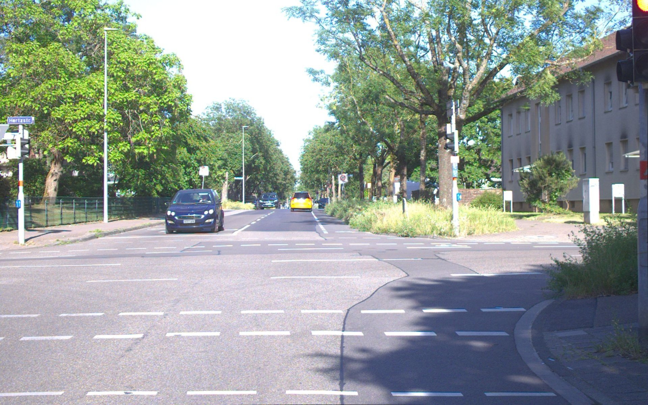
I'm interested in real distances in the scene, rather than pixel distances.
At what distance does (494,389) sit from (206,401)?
2.14 meters

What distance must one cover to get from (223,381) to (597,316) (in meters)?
5.28

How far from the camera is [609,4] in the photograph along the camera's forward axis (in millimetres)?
41171

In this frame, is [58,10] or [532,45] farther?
[58,10]

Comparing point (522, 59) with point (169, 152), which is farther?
point (169, 152)

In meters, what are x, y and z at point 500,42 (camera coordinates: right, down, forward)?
(5.38, -4.69, 34.93)

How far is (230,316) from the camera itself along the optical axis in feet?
43.1

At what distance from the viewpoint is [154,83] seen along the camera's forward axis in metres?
57.1

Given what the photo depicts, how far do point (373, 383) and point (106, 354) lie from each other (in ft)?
8.71

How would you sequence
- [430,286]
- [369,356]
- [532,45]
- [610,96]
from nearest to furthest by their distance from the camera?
[369,356], [430,286], [532,45], [610,96]

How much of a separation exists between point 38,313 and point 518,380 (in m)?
6.79

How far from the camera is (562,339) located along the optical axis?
11155 mm

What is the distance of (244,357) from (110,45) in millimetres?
46885

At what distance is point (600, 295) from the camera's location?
14.0 metres

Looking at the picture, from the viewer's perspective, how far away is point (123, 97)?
2059 inches

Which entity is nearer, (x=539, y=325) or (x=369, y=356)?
(x=369, y=356)

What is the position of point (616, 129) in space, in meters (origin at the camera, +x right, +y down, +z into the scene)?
(13.53, -3.16, 53.12)

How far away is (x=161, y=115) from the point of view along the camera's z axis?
52917 mm

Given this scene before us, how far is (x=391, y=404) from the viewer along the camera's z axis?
26.2ft

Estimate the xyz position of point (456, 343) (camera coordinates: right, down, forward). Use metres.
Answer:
(1.29, 1.38, 11.08)

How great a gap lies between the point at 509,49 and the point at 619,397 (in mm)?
28163

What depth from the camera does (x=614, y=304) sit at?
13.4 metres

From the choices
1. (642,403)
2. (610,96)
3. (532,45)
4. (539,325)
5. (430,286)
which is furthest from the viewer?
(610,96)
